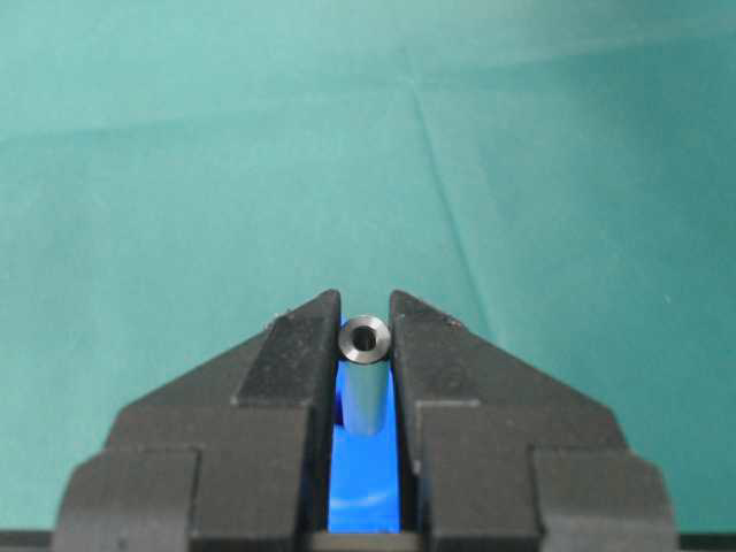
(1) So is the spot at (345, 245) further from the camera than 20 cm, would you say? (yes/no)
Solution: yes
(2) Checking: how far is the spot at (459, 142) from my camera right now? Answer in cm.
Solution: 34.7 cm
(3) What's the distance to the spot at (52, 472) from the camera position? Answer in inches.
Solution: 10.4 in
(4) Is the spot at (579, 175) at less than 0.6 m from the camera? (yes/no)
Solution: yes
